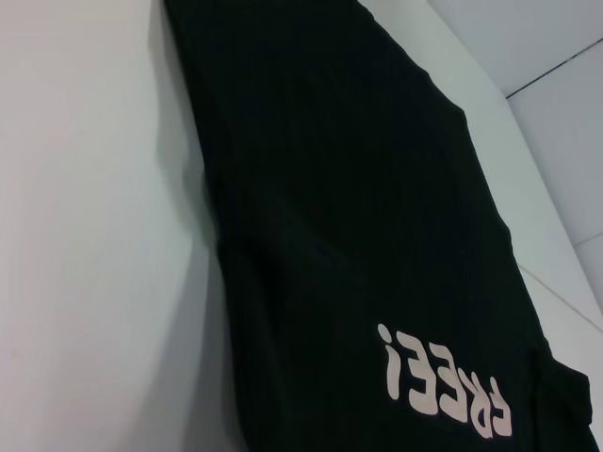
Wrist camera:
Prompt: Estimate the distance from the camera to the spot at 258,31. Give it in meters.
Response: 0.427 m.

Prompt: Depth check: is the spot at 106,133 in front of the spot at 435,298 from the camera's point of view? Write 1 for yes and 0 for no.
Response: 1

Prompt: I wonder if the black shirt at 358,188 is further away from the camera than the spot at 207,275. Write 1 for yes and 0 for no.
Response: 1

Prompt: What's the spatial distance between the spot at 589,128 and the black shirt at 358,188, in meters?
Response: 0.865 m.

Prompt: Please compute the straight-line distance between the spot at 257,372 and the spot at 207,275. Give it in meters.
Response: 0.050 m.

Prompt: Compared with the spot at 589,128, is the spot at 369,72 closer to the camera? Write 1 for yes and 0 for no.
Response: 1

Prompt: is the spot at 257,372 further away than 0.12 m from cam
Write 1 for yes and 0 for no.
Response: 1

